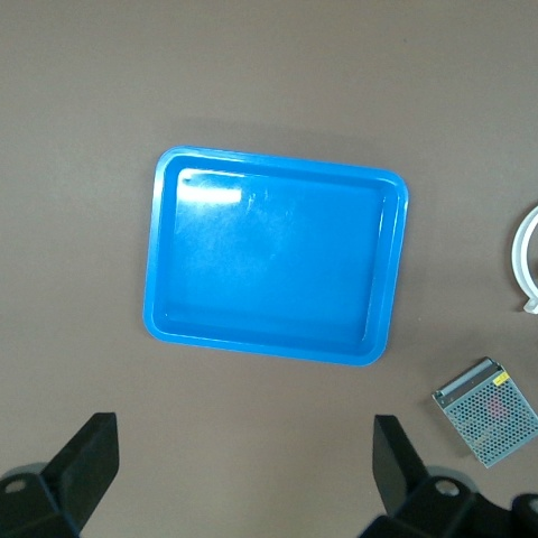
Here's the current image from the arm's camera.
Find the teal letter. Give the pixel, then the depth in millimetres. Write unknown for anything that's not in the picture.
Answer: unknown
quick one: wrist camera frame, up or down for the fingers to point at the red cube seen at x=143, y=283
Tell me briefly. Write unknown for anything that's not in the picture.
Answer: unknown
Check whether the end effector's approach axis comes within 16 mm of the blue tray seen at x=275, y=269. Answer yes or no. Write unknown for anything that's not in the picture.
Answer: no
